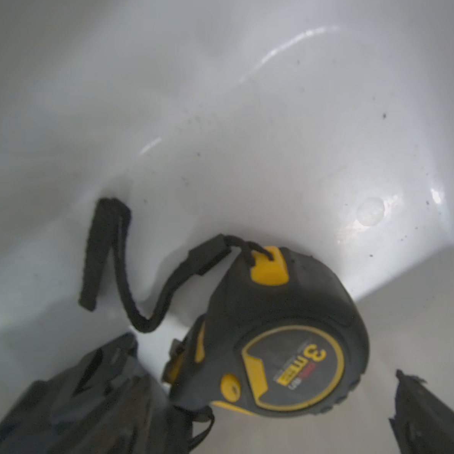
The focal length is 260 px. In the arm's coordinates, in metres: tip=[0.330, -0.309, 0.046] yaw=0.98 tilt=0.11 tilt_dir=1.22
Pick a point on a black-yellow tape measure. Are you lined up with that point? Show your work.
Black-yellow tape measure: pixel (284, 344)
Where the gripper would land: (263, 384)
Offset right in the image ≈ 0.007 m
Offset up in the image ≈ 0.022 m
Image right, in the arm's axes = (cos(yaw), sin(yaw)) = (cos(0.98), sin(0.98)) = (0.557, 0.830)
Image up, in the arm's axes = (-sin(yaw), cos(yaw)) = (-0.830, 0.557)
Move = offset right · image right + offset up · image up = 0.007 · (0.557, 0.830) + 0.022 · (-0.830, 0.557) = (-0.014, 0.018) m
Goal = tip + move = (0.330, -0.309) + (-0.014, 0.018) = (0.316, -0.291) m
Length of the move = √((-0.014)² + 0.018²) = 0.023 m
Lined up (within 0.02 m)? 0.023 ≥ 0.02, so no
